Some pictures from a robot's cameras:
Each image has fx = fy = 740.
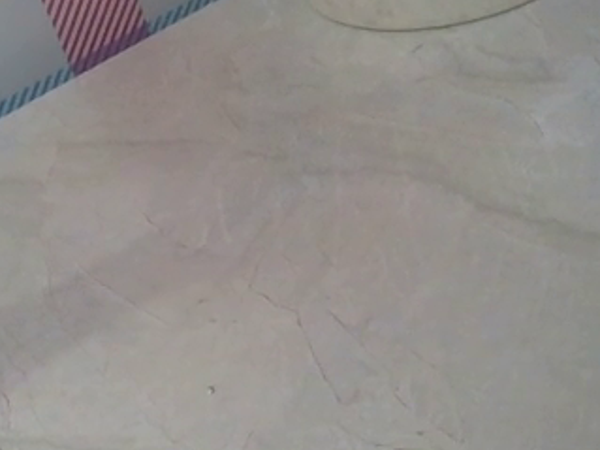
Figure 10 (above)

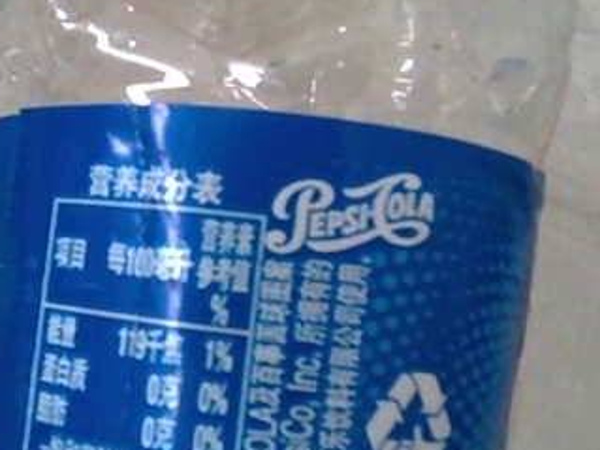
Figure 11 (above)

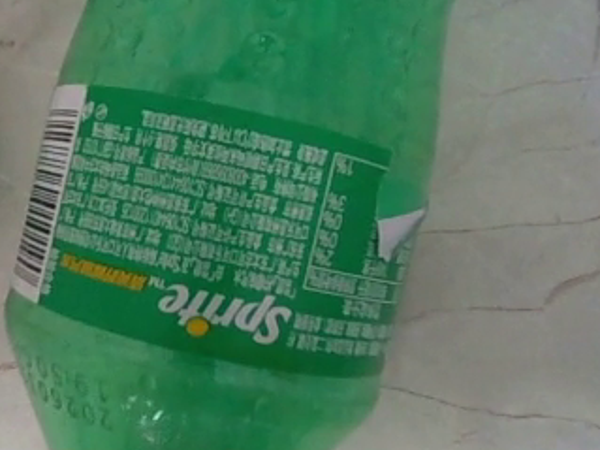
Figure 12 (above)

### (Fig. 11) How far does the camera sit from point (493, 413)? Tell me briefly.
Roughly 6 centimetres.

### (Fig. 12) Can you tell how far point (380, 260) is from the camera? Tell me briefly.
About 10 centimetres from the camera.

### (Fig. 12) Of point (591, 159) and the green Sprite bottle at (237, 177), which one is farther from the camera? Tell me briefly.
The farther one is point (591, 159).

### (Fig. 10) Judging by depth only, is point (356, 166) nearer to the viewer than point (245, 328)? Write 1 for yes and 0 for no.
0

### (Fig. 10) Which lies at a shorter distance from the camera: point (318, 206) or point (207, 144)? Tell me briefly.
point (318, 206)

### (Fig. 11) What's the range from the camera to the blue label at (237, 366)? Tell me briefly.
5 centimetres.

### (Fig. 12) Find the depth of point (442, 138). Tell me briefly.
15 centimetres, roughly.

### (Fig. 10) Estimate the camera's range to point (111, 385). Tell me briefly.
37 centimetres, roughly.

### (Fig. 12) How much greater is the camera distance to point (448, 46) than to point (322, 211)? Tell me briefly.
My estimate is 6 centimetres.

